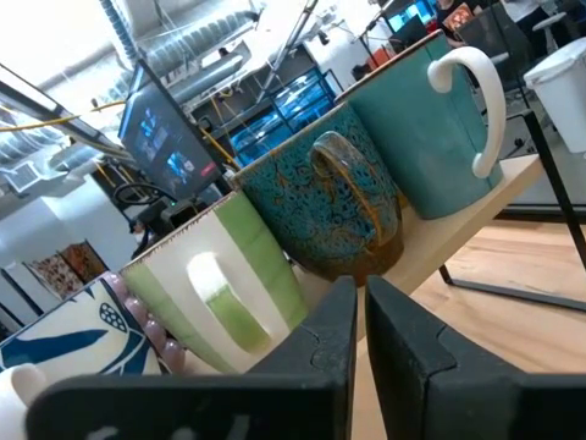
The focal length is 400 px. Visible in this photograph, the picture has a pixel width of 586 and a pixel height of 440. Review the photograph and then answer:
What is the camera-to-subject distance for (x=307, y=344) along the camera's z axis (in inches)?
2.64

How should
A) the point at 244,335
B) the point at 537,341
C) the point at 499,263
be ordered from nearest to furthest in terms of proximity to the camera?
the point at 244,335 → the point at 537,341 → the point at 499,263

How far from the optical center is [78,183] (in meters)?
4.80

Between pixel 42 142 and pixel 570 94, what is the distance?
4868 mm

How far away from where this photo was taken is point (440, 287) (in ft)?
1.64

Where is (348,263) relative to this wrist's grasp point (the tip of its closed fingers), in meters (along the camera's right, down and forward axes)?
(0.019, 0.010, 0.159)

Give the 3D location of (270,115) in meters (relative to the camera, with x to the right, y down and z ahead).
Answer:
(-0.286, -1.359, 5.220)

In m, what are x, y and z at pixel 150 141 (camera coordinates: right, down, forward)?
(-0.456, -0.254, 1.320)

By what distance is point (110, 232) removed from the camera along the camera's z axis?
493.4 centimetres

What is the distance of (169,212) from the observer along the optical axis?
643 mm

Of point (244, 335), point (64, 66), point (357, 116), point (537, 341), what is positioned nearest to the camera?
point (244, 335)

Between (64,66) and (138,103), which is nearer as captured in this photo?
(138,103)

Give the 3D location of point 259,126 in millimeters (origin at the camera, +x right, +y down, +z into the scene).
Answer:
(-427, -1214, 5221)

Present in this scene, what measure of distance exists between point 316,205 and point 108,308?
15.2 cm

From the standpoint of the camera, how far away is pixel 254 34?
16.452ft

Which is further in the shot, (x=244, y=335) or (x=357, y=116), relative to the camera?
(x=357, y=116)

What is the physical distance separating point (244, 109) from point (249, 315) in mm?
5238

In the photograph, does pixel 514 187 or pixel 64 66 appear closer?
pixel 514 187

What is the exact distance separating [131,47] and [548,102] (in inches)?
150.32

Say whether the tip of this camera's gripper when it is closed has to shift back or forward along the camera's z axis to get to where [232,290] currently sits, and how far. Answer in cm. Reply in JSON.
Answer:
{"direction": "forward", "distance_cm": 10.6}

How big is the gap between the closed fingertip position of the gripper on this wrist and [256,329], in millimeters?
119

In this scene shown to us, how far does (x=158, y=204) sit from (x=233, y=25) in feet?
15.72

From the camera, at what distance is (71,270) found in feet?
15.78

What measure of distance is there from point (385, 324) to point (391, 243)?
18.9 centimetres

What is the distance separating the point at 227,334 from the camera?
220mm

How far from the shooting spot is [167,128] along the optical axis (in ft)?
3.92

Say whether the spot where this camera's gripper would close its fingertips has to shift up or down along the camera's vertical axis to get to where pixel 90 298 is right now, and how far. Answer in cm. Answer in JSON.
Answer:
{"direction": "down", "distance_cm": 3.2}
